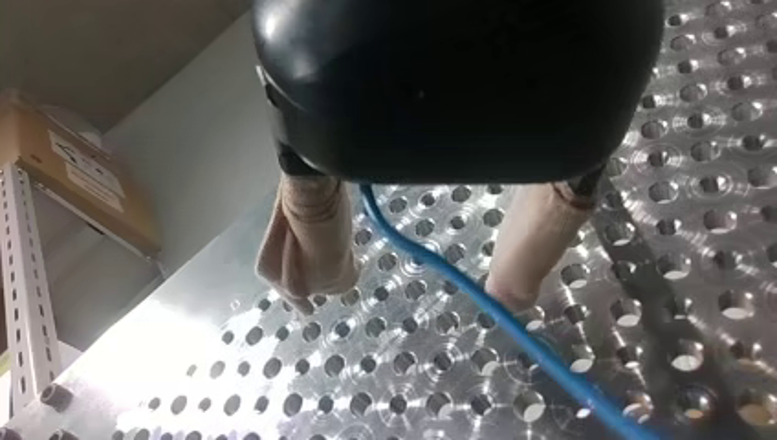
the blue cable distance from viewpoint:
0.160 meters
